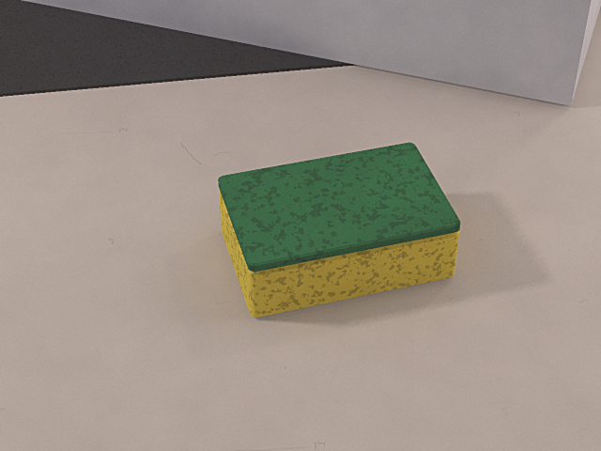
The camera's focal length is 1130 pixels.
**quick check: the sponge located at [336, 228] or the spot at pixel [386, 135] closer to cam?**
the sponge located at [336, 228]

**the spot at pixel [350, 294] vs the spot at pixel [377, 142], which is further away**
the spot at pixel [377, 142]

**does the spot at pixel [502, 25] exceed 10 inches in distance from the camera
(Y/N)**
Y

**What's the range from the camera to the spot at pixel [417, 275]?**
23.6 inches

**Camera-to-spot at pixel [362, 284] range?**
23.3 inches

**What's the distance from my viewpoint to the spot at pixel [122, 25]?**
31.5 inches

